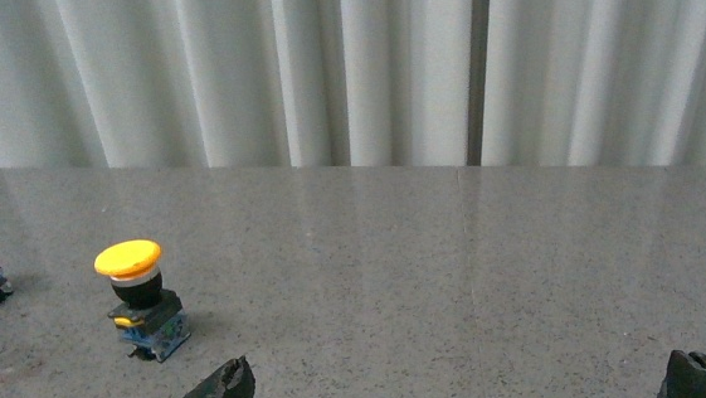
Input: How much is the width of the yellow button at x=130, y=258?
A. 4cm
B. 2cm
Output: A.
